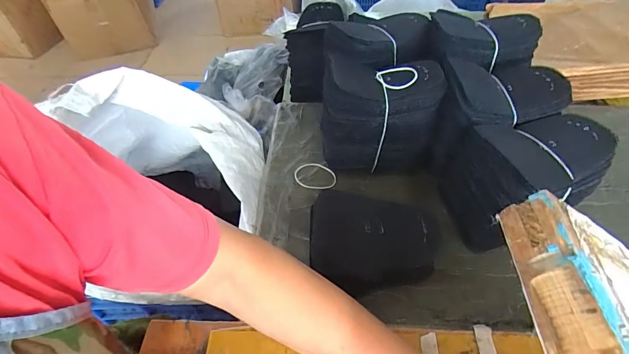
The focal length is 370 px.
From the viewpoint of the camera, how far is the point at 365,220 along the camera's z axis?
0.422 meters

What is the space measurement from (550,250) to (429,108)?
0.298m

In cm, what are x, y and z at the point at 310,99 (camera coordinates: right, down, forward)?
(-0.7, -14.4, 68.2)

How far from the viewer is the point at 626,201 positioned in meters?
0.521

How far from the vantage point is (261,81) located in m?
1.044

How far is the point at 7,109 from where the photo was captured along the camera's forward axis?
184 millimetres

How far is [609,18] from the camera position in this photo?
0.802m

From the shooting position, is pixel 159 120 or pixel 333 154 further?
pixel 159 120

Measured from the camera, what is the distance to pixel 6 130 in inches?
7.06

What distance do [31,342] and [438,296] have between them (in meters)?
0.392

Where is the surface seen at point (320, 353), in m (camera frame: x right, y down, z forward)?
(0.005, 0.147, 0.305)

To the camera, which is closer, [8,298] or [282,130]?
[8,298]

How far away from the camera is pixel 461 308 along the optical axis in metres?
0.432

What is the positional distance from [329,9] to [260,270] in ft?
1.898

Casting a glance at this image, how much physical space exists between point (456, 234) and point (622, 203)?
255mm

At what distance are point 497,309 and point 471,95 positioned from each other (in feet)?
0.837

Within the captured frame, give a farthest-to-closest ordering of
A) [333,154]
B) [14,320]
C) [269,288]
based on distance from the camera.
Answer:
[333,154]
[269,288]
[14,320]

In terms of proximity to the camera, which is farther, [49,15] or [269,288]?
[49,15]

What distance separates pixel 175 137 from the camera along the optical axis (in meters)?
0.736

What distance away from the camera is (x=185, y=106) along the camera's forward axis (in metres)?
0.620

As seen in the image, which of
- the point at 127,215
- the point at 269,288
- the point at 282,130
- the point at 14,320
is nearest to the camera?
the point at 14,320

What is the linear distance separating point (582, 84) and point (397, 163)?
0.428 metres

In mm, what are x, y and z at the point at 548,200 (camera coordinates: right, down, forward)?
(122, 12, 191)
